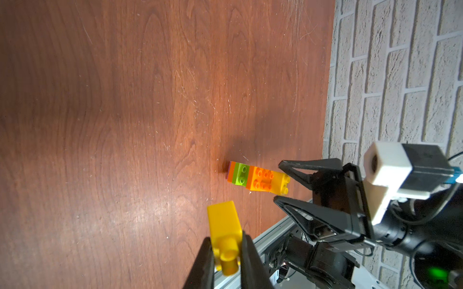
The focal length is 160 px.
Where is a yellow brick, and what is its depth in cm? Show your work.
Location: (224, 225)
Edges: (211, 241), (242, 236)
Size in the image = √((242 − 211)² + (241 − 236)²) = 31 px
Physical size ≈ 1.5 cm
Distance = focal length × physical size / size in the image = 160 × 1.5 / 31 = 7.7 cm
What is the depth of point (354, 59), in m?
0.55
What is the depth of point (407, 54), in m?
0.46
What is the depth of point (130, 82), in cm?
17.6
